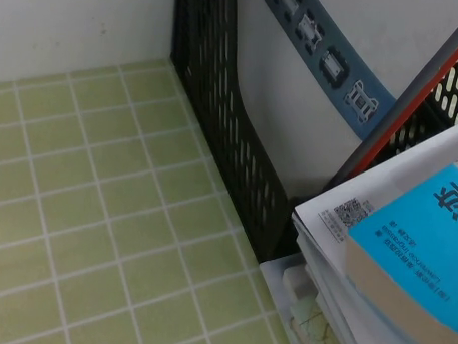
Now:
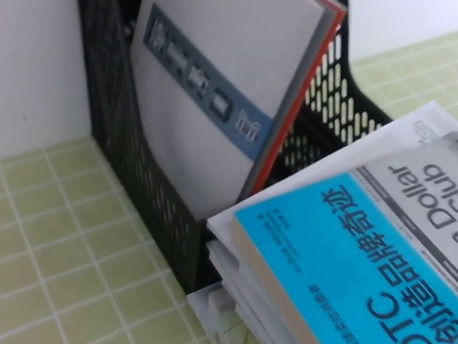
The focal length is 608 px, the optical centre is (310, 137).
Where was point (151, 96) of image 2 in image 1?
[248, 35]
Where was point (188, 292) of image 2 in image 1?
[262, 260]
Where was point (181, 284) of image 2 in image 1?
[253, 247]
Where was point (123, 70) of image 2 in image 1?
[225, 6]
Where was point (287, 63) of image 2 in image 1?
[429, 40]
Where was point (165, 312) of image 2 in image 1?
[234, 276]
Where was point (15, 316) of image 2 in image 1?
[77, 256]
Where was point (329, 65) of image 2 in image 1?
hidden
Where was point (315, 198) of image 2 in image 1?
[429, 201]
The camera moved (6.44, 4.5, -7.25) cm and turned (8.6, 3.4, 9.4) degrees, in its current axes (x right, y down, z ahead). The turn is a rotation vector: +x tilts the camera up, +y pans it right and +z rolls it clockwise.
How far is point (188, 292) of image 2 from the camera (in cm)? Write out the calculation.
Same point in image 1: (262, 260)
Lens distortion: small
With the camera's turn undone = (262, 260) rotated by (-8.6, -3.4, -9.4) degrees = (252, 369)
Shift in y = 369 − 292 = 77 px
Pixels from centre = 369 − 137 = 232 px
Depth = (focal length × move down − pixels from centre × move ahead) ÷ shift = (608 × 4.5 − 232 × (-7.25)) ÷ 77 = (2736 − (-1682)) ÷ 77 = 4418 ÷ 77 = 57.4 cm
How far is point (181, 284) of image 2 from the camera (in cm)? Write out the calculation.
Same point in image 1: (253, 247)
Lens distortion: small
With the camera's turn undone = (253, 247) rotated by (-8.6, -3.4, -9.4) degrees = (241, 357)
Shift in y = 357 − 284 = 73 px
Pixels from centre = 357 − 137 = 220 px
Depth = (focal length × move down − pixels from centre × move ahead) ÷ shift = (608 × 4.5 − 220 × (-7.25)) ÷ 73 = (2736 − (-1595)) ÷ 73 = 4331 ÷ 73 = 59.3 cm
